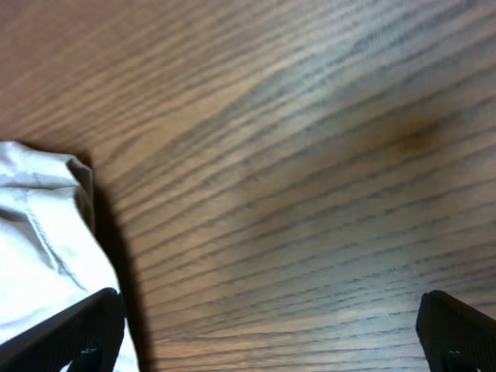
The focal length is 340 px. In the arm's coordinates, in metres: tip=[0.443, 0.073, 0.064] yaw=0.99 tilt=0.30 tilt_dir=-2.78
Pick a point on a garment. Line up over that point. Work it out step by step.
Garment: pixel (27, 264)
Where the gripper would land: (307, 221)
Gap right in the image ≈ -0.173 m
Gap up in the image ≈ -0.043 m
Image right, in the arm's axes = (cos(yaw), sin(yaw)) = (cos(0.99), sin(0.99)) = (0.549, 0.836)
Image up, in the arm's axes = (-sin(yaw), cos(yaw)) = (-0.836, 0.549)
Move = gap right × image right + gap up × image up = -0.173 × (0.549, 0.836) + (-0.043) × (-0.836, 0.549) = (-0.059, -0.168) m
Target = tip + move = (0.443, 0.073) + (-0.059, -0.168) = (0.384, -0.095) m
Length of the move = √((-0.059)² + (-0.168)²) = 0.178 m
Lined up before moving (within 0.02 m)? 0.178 ≥ 0.02, so no
